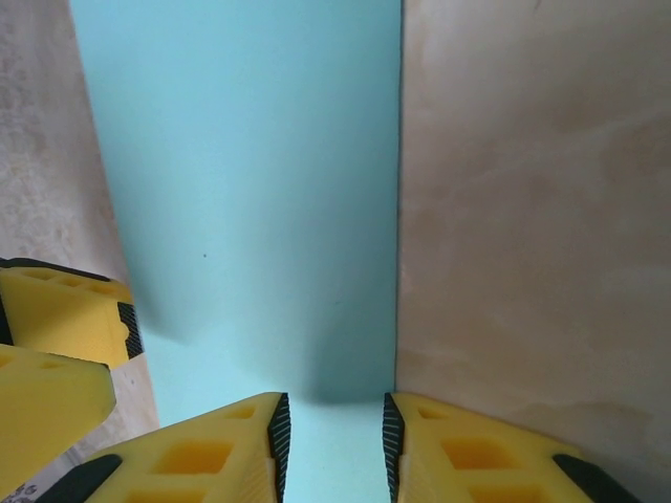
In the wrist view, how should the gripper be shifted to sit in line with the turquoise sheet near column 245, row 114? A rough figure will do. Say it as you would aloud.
Left by twenty-one millimetres, up by sixty millimetres
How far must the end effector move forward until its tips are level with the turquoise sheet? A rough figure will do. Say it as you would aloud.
Thirty-two millimetres
